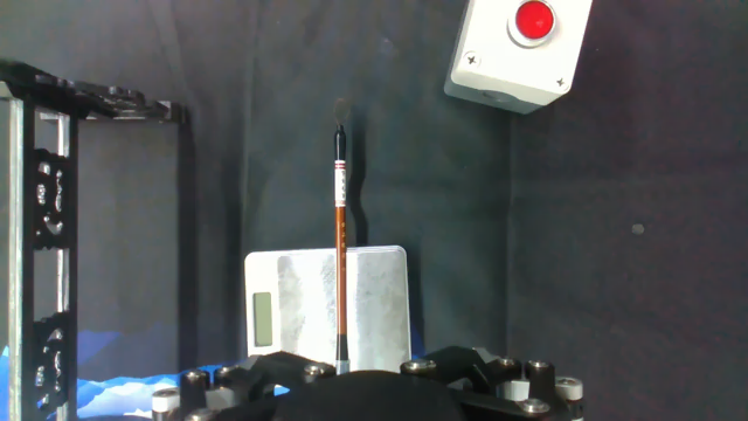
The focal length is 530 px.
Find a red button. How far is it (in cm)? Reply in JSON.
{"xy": [531, 28], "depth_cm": 33.4}
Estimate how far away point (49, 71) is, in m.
0.422
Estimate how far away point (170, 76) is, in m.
0.425
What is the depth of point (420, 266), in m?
0.427
